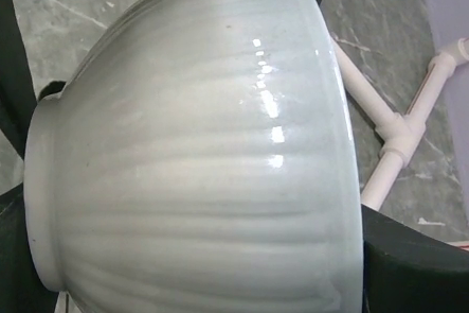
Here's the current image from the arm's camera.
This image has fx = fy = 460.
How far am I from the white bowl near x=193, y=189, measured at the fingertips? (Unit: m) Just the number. 0.072
